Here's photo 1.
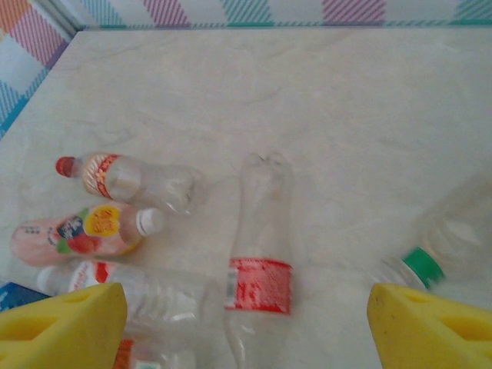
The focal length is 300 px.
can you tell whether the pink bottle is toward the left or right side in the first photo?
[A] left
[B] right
[A]
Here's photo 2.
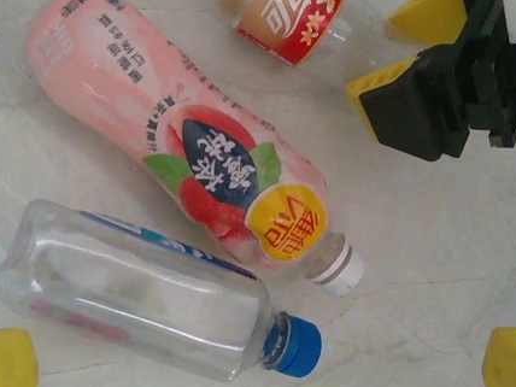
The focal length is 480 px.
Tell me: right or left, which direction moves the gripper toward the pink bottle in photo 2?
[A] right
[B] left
[B]
